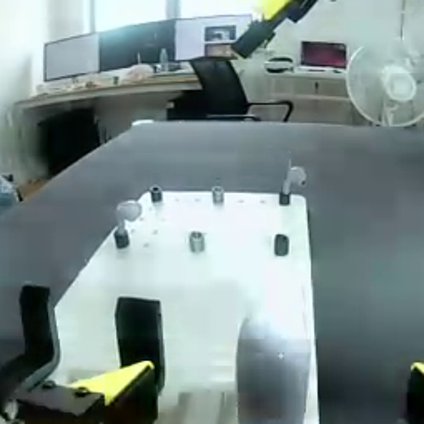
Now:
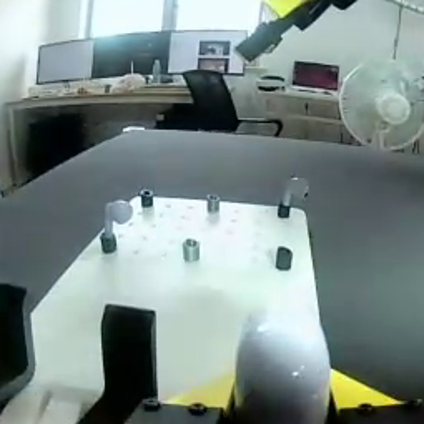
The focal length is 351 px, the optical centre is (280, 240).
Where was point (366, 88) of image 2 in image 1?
[372, 68]
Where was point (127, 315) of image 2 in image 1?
[138, 305]
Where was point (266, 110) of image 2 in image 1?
[276, 92]
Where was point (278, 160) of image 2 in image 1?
[282, 147]
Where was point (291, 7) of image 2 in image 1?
[277, 8]
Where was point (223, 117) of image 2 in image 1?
[233, 101]
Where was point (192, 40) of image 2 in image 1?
[197, 27]
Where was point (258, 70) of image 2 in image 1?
[266, 53]
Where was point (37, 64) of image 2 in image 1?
[43, 61]
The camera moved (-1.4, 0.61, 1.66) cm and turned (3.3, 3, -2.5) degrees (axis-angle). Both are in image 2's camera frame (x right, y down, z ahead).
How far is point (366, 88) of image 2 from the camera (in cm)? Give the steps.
Same point in image 1: (372, 68)
Lens distortion: too large to triangulate
Depth ≈ 110.2 cm
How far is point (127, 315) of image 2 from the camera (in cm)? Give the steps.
Same point in image 1: (138, 305)
Lens distortion: too large to triangulate
Depth ≈ 11.5 cm
